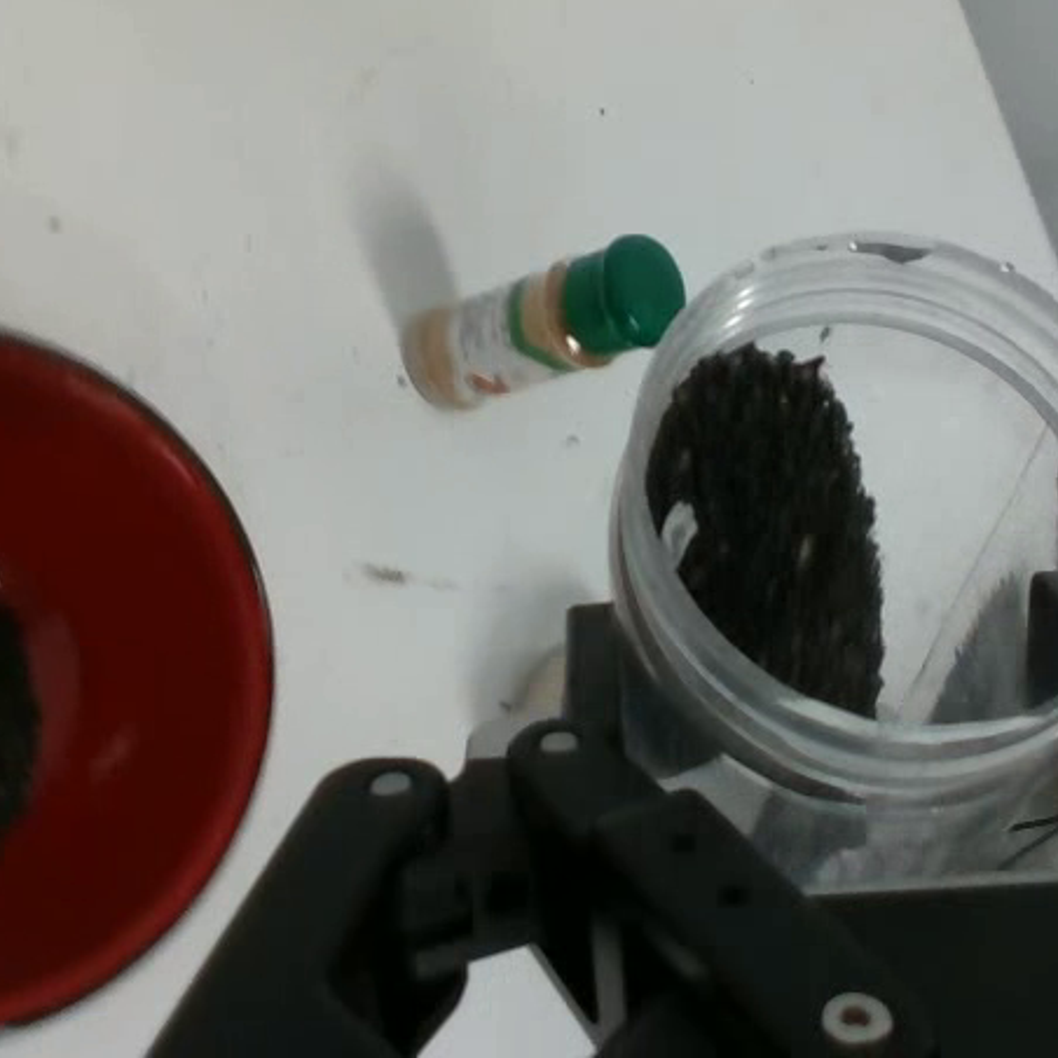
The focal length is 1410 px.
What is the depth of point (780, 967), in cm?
9.9
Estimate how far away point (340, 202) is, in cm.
48.7
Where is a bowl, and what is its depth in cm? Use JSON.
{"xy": [186, 640], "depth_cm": 37.0}
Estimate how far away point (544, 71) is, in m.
0.57
